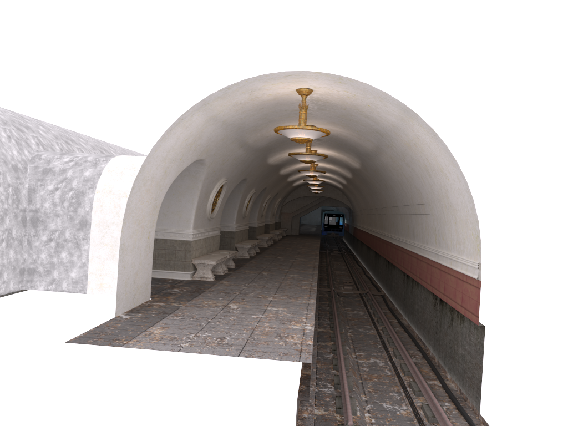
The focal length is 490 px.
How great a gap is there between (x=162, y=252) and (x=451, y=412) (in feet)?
24.9

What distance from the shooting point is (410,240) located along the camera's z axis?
43.5 feet

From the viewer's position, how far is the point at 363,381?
8870 millimetres

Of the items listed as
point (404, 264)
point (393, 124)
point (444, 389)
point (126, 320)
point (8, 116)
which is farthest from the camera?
point (404, 264)

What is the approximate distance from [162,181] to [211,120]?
56.7 inches

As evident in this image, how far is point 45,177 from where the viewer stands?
9.85 meters

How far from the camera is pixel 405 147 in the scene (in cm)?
972

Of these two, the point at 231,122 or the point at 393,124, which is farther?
the point at 231,122

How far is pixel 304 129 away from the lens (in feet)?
27.2

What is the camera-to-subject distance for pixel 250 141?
12418 mm

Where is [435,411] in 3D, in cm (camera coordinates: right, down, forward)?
(219, 286, 709)

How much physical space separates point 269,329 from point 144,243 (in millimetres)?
2928

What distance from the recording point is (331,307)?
15012 millimetres

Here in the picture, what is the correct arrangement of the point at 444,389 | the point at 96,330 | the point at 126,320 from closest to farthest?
the point at 96,330, the point at 126,320, the point at 444,389

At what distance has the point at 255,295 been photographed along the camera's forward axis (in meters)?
10.5

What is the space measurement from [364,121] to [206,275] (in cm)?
540

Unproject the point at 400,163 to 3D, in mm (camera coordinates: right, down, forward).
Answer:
(2652, -1128, 11173)

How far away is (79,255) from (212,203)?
4.69 metres

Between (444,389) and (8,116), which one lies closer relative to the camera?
(444,389)

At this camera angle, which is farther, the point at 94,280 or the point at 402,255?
the point at 402,255

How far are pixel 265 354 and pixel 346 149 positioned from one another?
979 centimetres

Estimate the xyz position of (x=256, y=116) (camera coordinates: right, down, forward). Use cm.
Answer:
(-58, -202, 1031)

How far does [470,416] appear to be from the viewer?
7.26m
